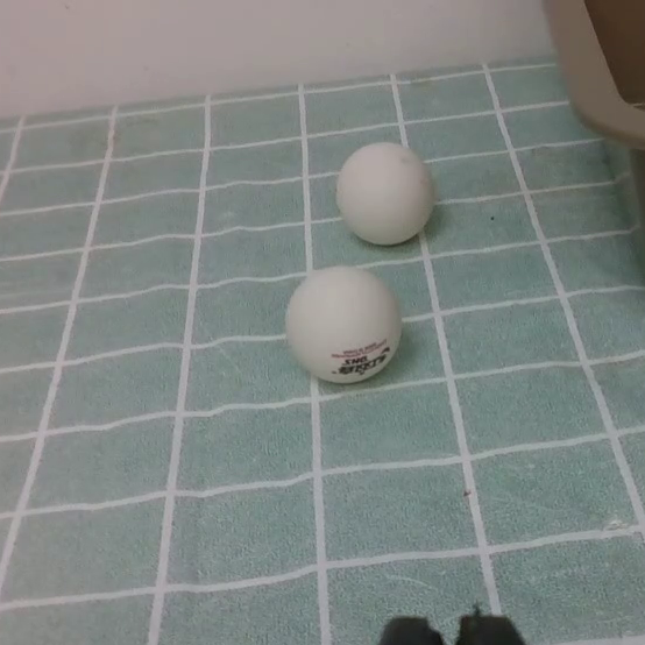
Assess: is the plain ball at pixel (384, 193) narrow enough for a finger spread of 8 cm?
1) No
2) Yes
Answer: 2) Yes
Say whether the lettered ball at pixel (342, 323) appears up or down from the plain ball at pixel (384, 193) in the image.
1) up
2) down
Answer: 2) down
